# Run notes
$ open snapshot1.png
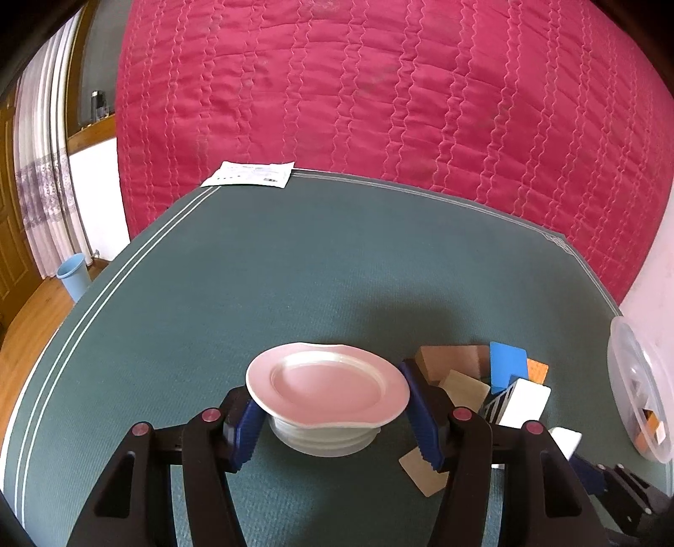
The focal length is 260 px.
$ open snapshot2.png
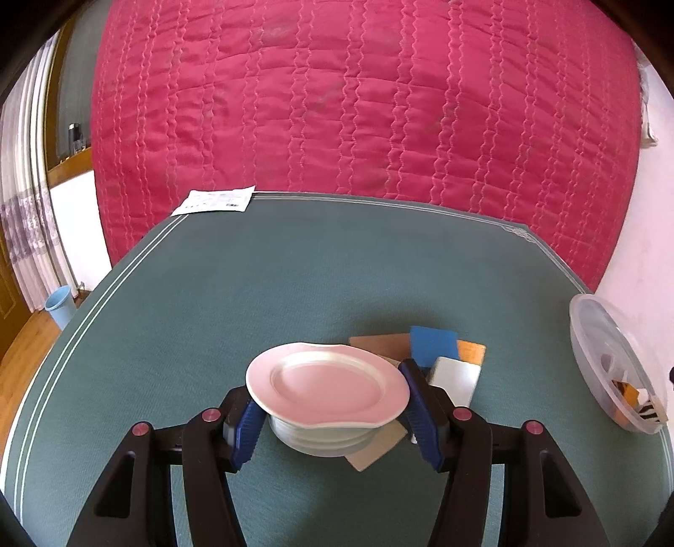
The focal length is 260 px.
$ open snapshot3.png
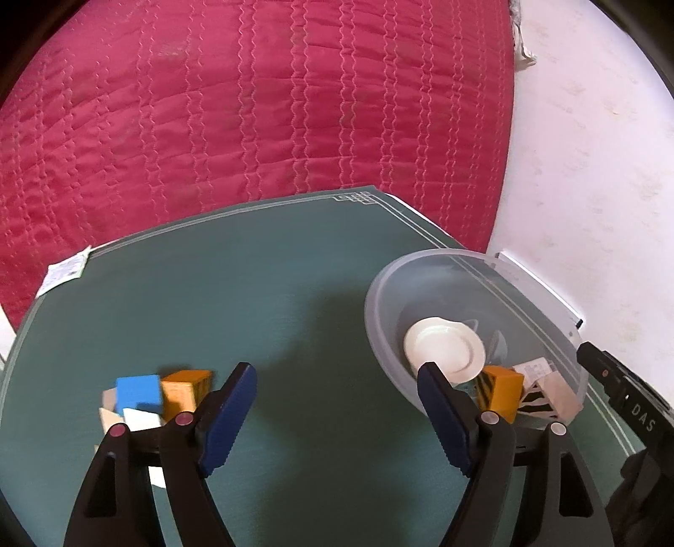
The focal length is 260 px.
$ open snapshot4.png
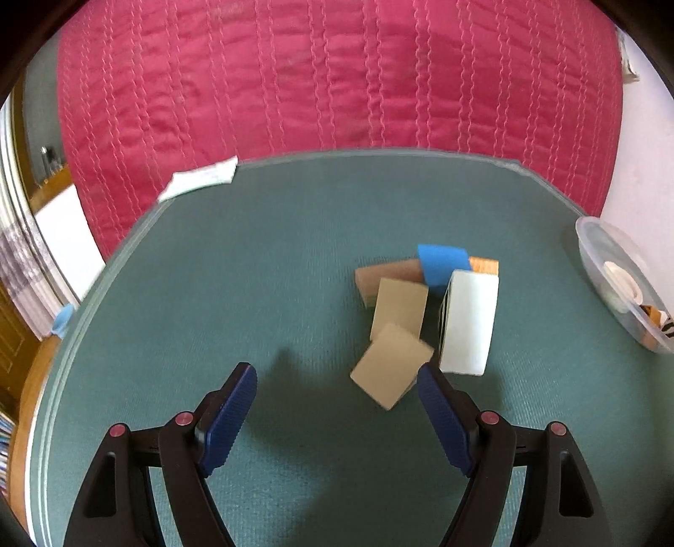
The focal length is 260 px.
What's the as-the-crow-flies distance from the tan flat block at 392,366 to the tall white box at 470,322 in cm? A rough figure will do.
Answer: 5 cm
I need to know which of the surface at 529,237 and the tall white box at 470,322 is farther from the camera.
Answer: The surface at 529,237
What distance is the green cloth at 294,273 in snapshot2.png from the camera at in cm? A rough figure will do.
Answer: 27 cm
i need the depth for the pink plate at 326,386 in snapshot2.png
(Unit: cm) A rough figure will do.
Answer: 10 cm
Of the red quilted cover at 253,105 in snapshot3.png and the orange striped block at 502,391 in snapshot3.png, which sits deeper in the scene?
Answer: The red quilted cover
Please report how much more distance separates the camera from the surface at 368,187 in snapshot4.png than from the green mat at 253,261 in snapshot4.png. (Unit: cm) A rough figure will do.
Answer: 10 cm
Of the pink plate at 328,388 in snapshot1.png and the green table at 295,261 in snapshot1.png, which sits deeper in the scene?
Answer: The green table
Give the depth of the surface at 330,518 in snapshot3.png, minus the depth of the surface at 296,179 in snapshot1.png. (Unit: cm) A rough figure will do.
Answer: -29 cm
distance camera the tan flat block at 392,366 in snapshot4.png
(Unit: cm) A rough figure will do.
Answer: 13 cm
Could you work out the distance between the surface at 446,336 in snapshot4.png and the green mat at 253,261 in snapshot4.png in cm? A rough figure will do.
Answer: 17 cm
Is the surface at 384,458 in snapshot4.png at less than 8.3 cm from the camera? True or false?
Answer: False
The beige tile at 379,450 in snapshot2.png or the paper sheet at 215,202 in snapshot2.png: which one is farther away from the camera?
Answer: The paper sheet
